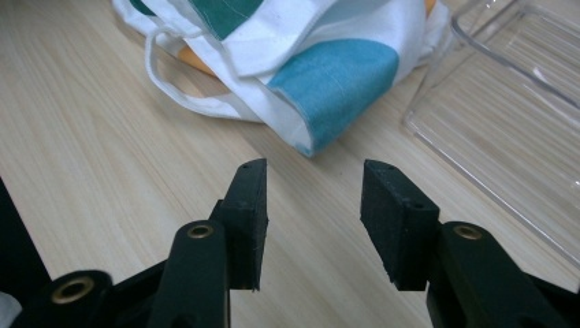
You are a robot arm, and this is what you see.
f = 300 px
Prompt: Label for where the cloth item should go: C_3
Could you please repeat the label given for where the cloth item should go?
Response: C_3

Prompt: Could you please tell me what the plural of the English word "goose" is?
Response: The plural of "goose" is "geese".

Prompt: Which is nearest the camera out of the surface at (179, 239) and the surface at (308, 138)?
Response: The surface at (179, 239)

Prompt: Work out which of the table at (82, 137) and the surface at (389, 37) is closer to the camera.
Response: The surface at (389, 37)

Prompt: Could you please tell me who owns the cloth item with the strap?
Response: I'm afraid the photo can't show who owns it.

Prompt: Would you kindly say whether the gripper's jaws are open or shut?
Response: They are open.

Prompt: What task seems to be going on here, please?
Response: Possibly reaching for the cloth item.

